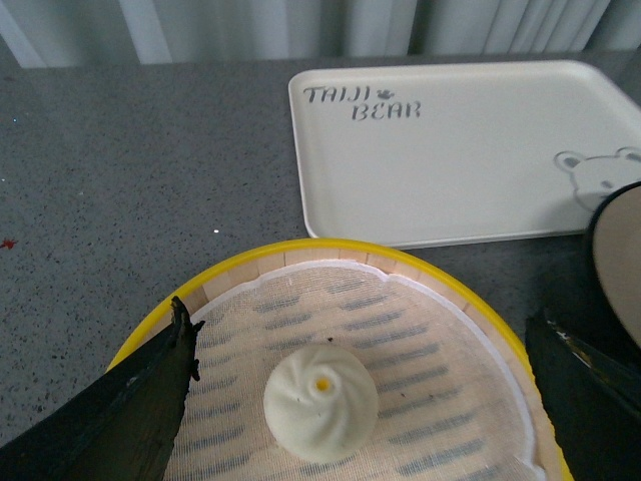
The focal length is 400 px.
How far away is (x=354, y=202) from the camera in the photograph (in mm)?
349

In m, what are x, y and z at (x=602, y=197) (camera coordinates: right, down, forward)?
(0.259, -0.045, 0.363)

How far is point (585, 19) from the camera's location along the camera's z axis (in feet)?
1.69

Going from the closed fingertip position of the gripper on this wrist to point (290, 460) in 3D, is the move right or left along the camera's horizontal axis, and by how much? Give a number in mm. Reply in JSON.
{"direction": "left", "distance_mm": 24}

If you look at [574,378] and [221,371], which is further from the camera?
[221,371]

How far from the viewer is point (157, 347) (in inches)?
3.29

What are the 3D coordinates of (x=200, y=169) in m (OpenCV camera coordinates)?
(-0.112, -0.072, 0.375)

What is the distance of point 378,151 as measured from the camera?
396 mm

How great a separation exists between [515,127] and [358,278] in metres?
0.30

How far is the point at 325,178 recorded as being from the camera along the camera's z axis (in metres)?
0.37

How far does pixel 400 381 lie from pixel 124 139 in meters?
0.36

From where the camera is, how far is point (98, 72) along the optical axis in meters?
0.49

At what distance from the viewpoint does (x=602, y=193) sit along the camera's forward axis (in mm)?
366

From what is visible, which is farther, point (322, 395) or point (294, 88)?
point (294, 88)

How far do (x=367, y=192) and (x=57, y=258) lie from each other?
0.26 metres

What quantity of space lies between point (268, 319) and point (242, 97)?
0.31 metres

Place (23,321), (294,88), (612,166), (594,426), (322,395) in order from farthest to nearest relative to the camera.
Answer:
(294,88)
(612,166)
(23,321)
(322,395)
(594,426)

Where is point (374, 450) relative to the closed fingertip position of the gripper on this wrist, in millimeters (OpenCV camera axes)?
(19, 83, 103)

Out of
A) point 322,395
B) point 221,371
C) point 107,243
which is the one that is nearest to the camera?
point 322,395

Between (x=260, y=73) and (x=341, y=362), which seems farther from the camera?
(x=260, y=73)

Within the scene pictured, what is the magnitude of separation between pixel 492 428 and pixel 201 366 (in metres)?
0.16

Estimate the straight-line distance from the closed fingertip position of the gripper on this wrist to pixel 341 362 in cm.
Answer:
10.7

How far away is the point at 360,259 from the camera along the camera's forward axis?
249 millimetres

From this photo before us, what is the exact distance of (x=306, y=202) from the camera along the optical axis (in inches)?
13.38

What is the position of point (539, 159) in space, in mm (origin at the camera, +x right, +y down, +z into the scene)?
(220, -87, 399)

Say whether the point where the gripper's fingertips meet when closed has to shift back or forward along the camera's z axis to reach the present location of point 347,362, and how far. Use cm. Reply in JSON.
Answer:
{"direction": "forward", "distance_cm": 10.2}

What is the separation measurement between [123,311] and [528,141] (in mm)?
415
